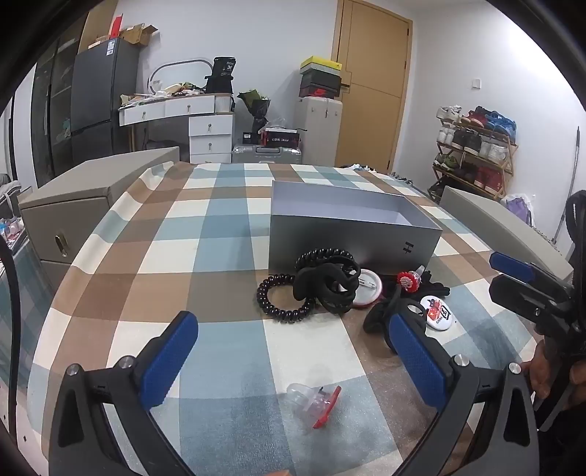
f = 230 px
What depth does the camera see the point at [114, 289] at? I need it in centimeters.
Approximately 16.8 cm.
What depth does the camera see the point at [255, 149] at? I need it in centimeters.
Approximately 136.8 cm.
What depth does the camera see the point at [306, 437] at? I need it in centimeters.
Approximately 9.8 cm.
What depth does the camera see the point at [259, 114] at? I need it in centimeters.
Approximately 165.2 cm.
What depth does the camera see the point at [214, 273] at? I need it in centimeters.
Approximately 20.8 cm.
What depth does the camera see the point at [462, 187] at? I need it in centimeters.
Approximately 130.6 cm.
